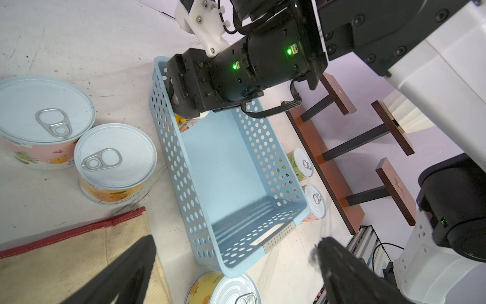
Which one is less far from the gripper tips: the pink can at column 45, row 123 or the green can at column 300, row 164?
The pink can.
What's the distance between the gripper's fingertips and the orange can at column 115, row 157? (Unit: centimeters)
16.9 cm.
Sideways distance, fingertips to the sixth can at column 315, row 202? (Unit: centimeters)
Right by 17.3 cm.
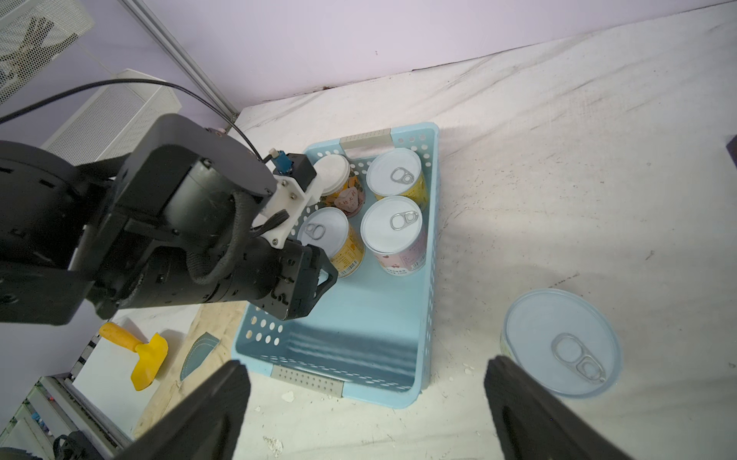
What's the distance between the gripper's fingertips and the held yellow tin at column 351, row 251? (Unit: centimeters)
24.9 cm.
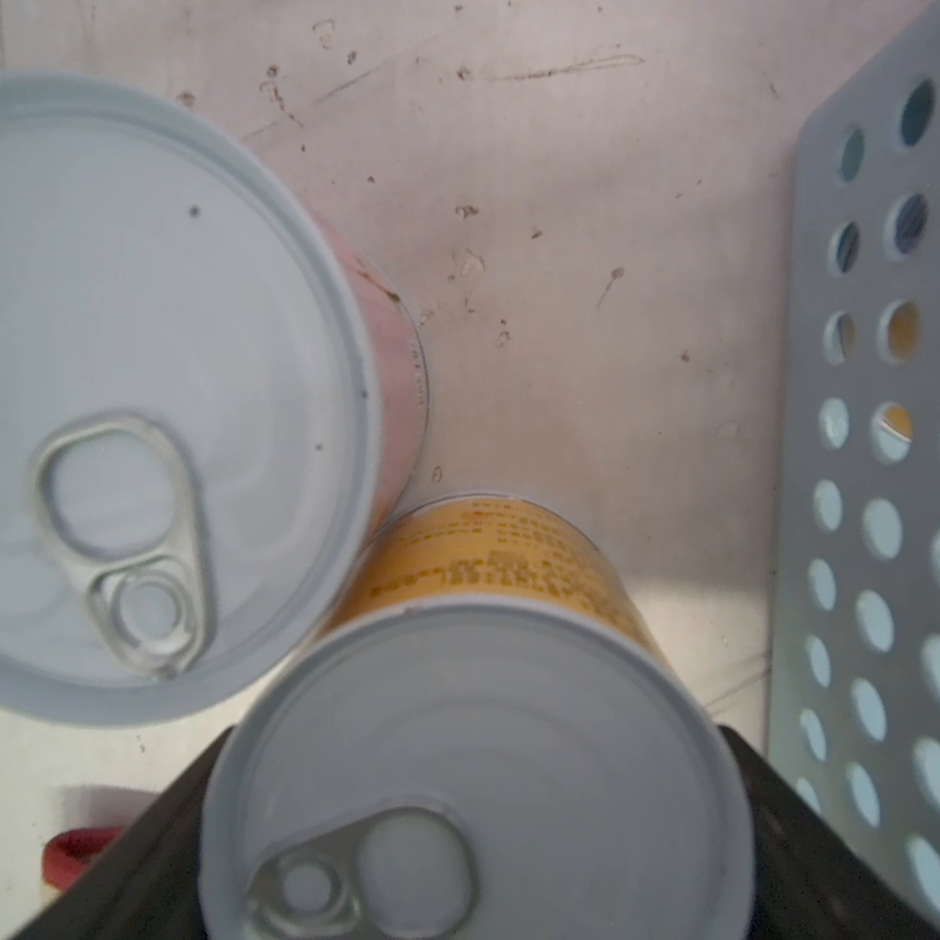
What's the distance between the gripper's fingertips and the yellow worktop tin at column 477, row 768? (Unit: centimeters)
2.4 cm.
